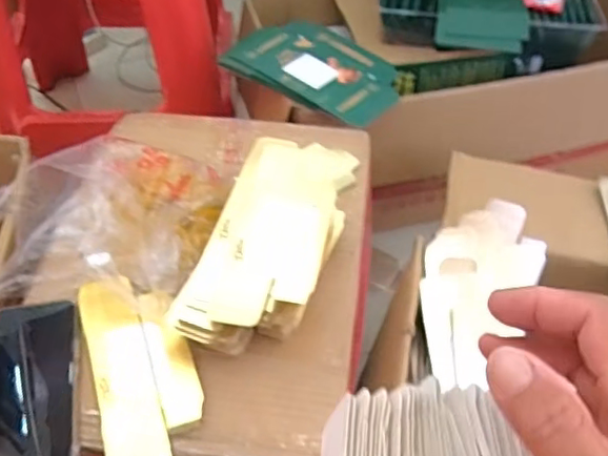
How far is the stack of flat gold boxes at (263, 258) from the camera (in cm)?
58.6
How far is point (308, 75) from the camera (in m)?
0.835
